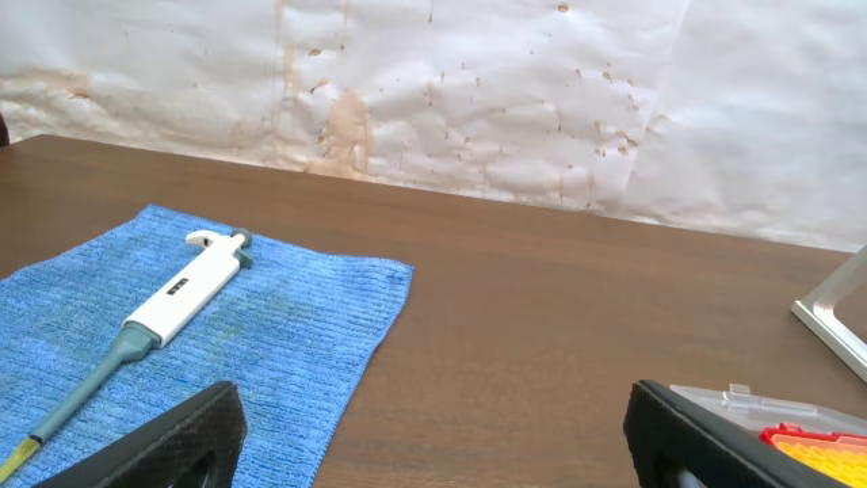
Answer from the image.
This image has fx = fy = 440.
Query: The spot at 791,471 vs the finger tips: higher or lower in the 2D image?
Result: lower
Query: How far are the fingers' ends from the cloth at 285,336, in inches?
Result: 10.4
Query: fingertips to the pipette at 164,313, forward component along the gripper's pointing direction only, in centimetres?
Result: 17.8
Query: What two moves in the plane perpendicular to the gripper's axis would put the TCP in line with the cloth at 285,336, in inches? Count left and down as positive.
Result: [+4.7, +5.5]
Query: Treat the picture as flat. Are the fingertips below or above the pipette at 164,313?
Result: below
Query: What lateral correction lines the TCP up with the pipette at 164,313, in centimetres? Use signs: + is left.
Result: +20.0
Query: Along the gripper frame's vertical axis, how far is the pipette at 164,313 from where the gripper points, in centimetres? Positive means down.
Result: +11.2
